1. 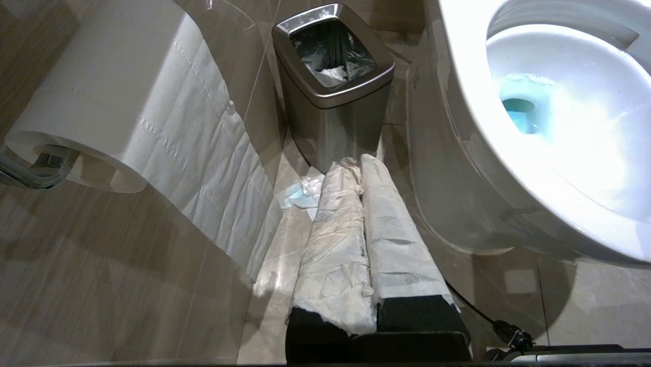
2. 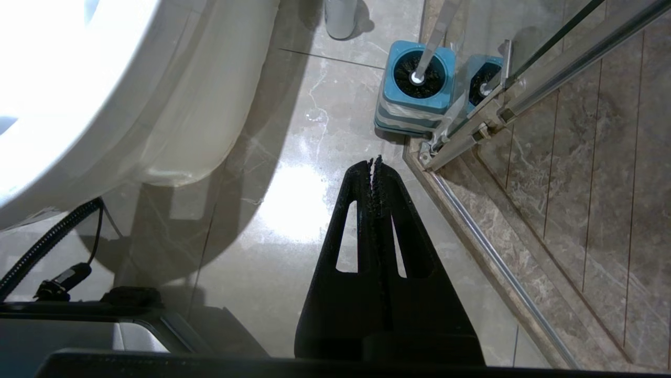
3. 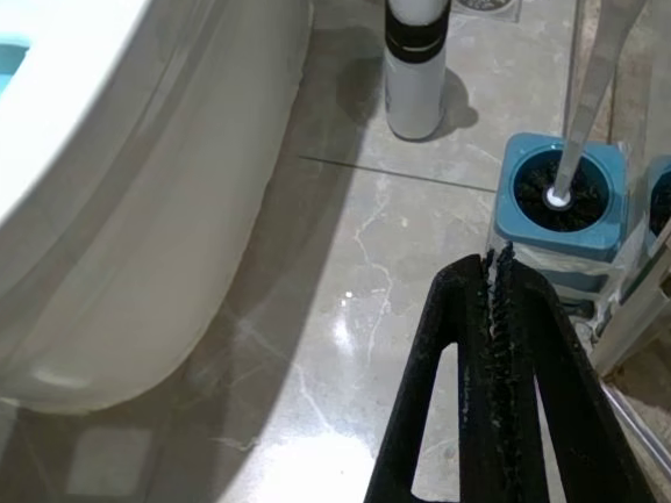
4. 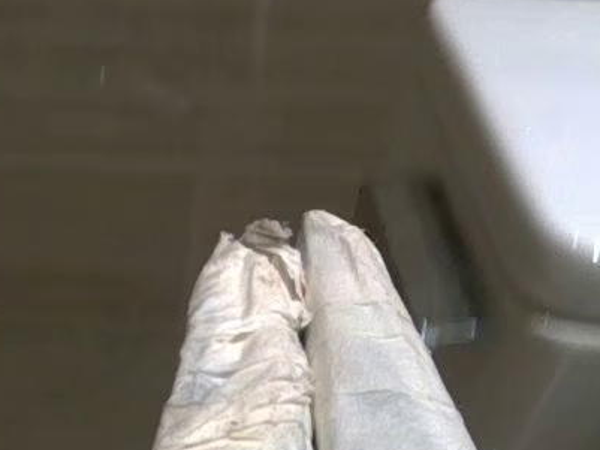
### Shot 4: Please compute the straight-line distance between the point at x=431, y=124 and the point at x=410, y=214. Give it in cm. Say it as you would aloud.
Four centimetres.

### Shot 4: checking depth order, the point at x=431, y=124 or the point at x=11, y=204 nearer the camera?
The point at x=431, y=124.

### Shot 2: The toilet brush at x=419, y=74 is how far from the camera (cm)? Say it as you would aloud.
Fifty centimetres.

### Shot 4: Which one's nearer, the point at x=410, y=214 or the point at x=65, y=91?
The point at x=410, y=214.

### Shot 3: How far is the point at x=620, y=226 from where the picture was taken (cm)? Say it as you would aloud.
Fifty-eight centimetres.

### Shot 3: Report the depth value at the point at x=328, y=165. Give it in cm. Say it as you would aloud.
Eighty-three centimetres.

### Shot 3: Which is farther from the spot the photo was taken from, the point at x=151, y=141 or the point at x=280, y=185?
The point at x=280, y=185.

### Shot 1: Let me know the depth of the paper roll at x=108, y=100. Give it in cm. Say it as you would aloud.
Seventeen centimetres.

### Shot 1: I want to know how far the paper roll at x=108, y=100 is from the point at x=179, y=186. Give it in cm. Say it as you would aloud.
Six centimetres.

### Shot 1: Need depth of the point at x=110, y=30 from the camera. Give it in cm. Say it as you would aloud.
Nineteen centimetres.

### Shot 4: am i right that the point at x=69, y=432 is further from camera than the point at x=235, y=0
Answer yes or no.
Yes.

